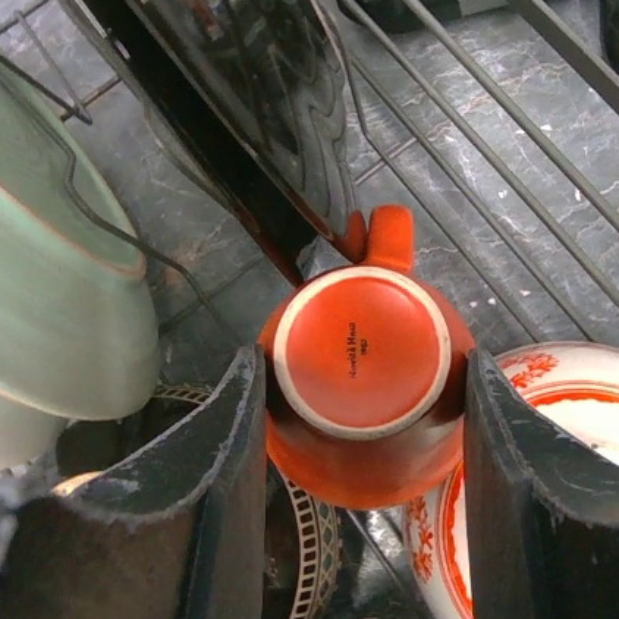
Ignore everything else; how wide is the orange cup at x=364, y=338 (centimetres)? Format: JSON
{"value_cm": 4.2}
how far away is the orange cup at x=364, y=338 from the camera in this shot
[centimetres] Format: JSON
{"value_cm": 13.3}
